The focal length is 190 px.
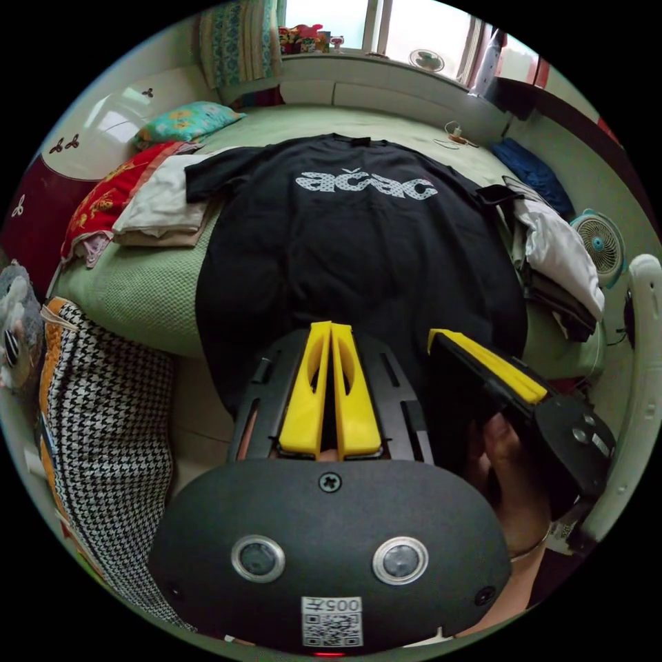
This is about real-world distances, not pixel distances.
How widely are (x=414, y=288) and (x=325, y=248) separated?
0.145 m

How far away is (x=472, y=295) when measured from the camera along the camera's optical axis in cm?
23.8

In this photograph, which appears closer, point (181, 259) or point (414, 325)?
point (414, 325)

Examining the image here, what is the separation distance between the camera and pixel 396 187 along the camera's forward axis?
1.133 ft

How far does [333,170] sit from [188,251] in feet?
1.180

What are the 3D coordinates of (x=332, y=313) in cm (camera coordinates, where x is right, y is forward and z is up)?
(-0.2, 25.7, 3.1)

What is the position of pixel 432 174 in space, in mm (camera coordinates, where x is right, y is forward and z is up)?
(271, 381, 447)

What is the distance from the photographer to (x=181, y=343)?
0.286 m

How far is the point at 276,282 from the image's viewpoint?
26.6 cm

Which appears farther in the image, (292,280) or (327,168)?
(327,168)

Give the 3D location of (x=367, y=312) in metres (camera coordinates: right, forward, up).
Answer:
(0.046, 0.254, 0.033)

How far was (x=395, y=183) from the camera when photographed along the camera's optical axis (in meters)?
0.353

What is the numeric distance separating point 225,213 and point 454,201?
1.644 feet

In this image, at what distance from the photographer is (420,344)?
229mm

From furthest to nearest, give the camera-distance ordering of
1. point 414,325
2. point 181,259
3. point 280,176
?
1. point 280,176
2. point 181,259
3. point 414,325

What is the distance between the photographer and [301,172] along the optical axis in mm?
340

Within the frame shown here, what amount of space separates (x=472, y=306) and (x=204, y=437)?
0.926 meters

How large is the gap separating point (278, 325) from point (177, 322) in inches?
7.49

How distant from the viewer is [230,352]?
0.260m

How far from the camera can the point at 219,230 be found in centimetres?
28.7

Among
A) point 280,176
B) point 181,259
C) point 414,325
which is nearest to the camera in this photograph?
point 414,325

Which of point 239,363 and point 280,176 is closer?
point 239,363

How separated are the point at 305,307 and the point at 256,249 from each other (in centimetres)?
13.2
